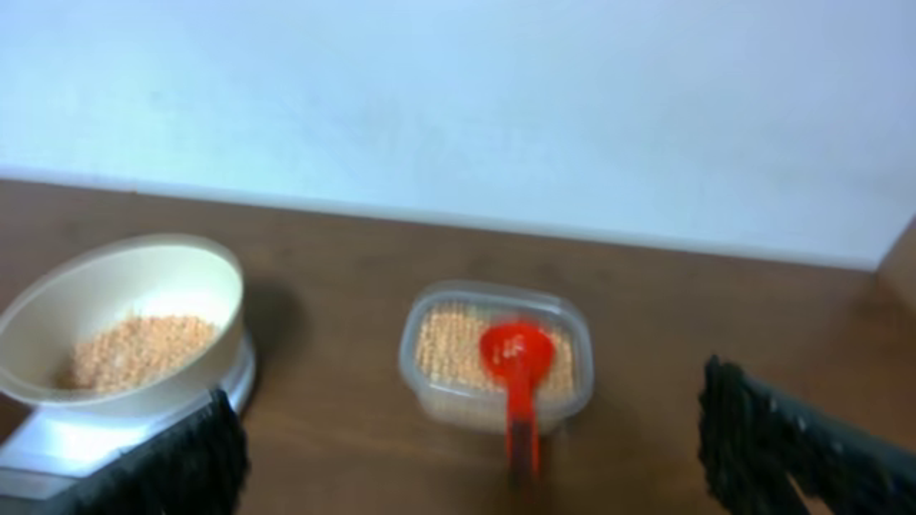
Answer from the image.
The scoop @ (517, 348), relative to the gripper: left side or right side? Answer in JSON.
=> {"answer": "right"}
In the gripper's own frame, what is the left/right and up/down move toward the scale @ (65, 442) (cm)? Answer in JSON. Positive means right and up.
=> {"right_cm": -29.6, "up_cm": -20.3}
teleop check: sideways distance from claw to the white bowl @ (163, 273) (cm)? Answer in JSON. Count right as positive.
=> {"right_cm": -26.8}
What's the approach-axis offset to the scale @ (65, 442) from the fingertips (cm)? Answer in JSON.
=> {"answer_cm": 18.4}
Question for the scene: gripper goes 40 centimetres ahead in its facing direction — is the white bowl @ (163, 273) still beyond it? Answer in JSON.
=> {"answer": false}
